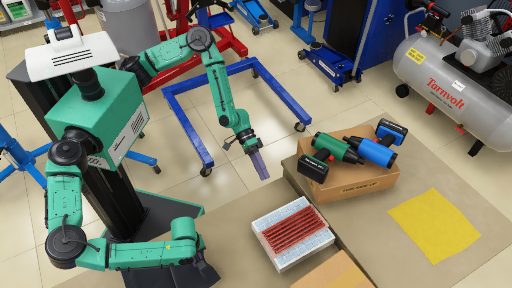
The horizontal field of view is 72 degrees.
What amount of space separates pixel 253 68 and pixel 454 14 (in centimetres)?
179.9

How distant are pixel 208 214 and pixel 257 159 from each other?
0.284 metres

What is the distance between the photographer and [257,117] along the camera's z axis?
2.604m

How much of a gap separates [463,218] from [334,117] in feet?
4.753

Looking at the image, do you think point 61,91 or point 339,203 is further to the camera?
point 339,203

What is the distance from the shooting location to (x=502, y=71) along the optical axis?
6.328 feet

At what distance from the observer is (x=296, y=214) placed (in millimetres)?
1236

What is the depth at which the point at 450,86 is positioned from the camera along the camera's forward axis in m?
2.259

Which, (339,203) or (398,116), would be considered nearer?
(339,203)

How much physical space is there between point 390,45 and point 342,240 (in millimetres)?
2155

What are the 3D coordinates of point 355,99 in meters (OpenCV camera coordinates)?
(0.761, -0.340, 2.716)

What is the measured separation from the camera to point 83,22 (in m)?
3.468

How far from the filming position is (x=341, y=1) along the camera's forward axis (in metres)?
2.762

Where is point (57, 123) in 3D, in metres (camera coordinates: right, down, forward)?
(-0.565, -0.058, 1.010)

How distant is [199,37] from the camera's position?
1167mm

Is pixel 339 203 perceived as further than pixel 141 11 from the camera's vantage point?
No

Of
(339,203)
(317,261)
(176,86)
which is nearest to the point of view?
(317,261)

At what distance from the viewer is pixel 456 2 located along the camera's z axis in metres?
2.965

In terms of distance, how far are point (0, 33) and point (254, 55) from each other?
243.5 cm

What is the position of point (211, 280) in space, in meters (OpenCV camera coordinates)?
(-0.144, 0.441, 1.147)

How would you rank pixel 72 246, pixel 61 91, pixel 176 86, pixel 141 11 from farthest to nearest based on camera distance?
pixel 176 86
pixel 141 11
pixel 61 91
pixel 72 246

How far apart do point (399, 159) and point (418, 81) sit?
50.53 inches

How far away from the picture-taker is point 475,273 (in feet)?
6.073
